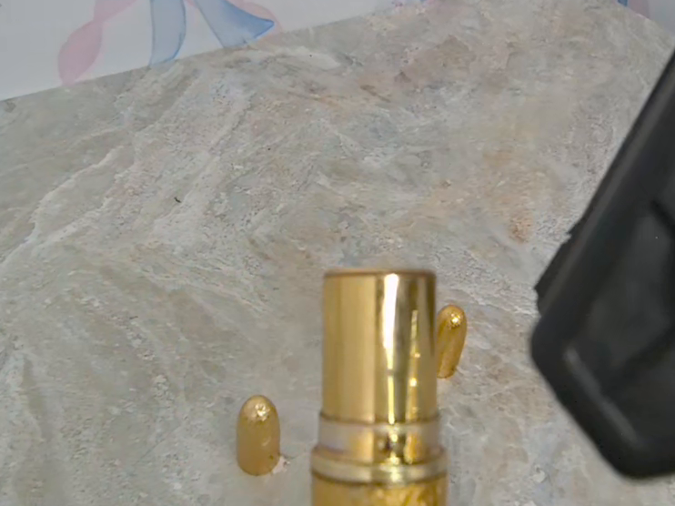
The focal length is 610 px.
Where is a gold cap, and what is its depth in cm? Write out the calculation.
Location: (377, 305)
Endpoints: (323, 345), (434, 347)
Size in pixels = √((434 − 323)² + (347 − 345)²) = 111 px
Physical size ≈ 1.5 cm
Depth = focal length × physical size ÷ size in pixels = 610 × 1.5 ÷ 111 = 8.2 cm
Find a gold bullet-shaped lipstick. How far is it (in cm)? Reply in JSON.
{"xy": [377, 453], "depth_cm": 7.8}
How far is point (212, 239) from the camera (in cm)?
36.9
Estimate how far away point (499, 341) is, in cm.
34.6
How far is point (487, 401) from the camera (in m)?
0.317
